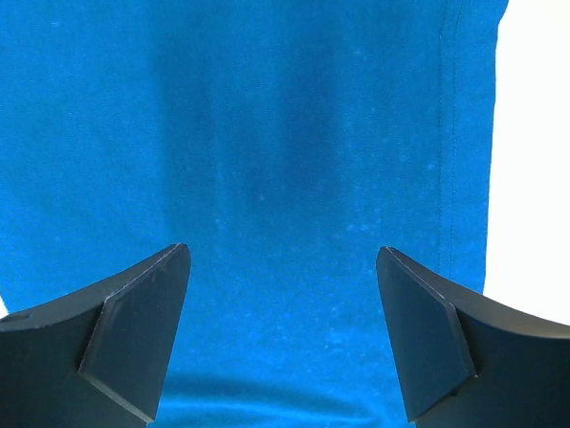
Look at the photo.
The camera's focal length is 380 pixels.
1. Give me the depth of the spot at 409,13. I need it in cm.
About 16.7 cm.
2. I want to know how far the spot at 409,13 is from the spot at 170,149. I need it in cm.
Looks like 12.9 cm.
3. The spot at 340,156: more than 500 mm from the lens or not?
No.
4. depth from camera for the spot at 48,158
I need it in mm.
Maybe 188 mm.
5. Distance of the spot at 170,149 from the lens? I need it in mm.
The spot at 170,149 sits about 187 mm away.
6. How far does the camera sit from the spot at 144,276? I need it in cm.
I'd say 10.7 cm.
